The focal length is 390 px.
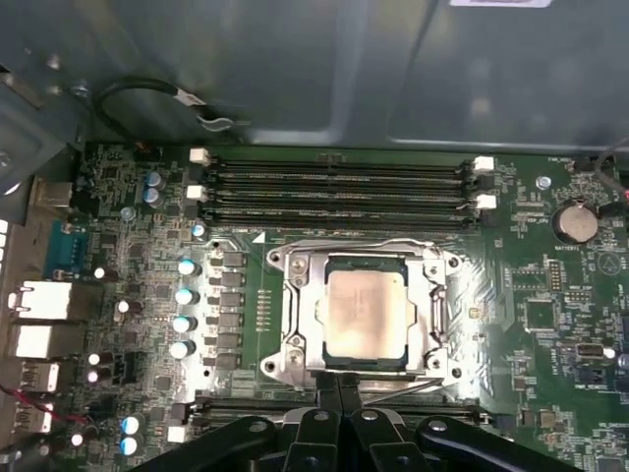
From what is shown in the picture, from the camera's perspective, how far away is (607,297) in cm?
20.3

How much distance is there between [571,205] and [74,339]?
264mm

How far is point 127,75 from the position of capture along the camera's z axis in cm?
16.1

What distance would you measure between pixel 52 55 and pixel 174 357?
138 mm

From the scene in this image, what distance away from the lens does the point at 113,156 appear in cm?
21.8

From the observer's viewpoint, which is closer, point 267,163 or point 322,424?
point 322,424

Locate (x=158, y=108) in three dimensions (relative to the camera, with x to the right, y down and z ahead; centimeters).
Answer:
(-7.3, -6.2, 18.4)

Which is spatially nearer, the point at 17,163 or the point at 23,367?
the point at 17,163

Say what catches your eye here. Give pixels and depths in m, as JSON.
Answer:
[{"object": "thin metal lever rod", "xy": [343, 243], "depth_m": 0.207}, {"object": "cpu cover", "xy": [295, 318], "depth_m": 0.197}]

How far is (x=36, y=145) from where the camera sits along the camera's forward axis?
15.6cm

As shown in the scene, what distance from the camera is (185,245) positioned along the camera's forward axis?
0.684 ft

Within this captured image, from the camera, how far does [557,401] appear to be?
194 mm

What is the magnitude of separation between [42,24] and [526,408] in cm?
26.2

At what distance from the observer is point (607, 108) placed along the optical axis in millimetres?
173

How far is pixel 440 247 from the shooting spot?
205mm

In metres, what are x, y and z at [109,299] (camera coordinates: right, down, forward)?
(-0.106, 0.031, 0.203)

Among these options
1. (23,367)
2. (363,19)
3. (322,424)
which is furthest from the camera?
(23,367)
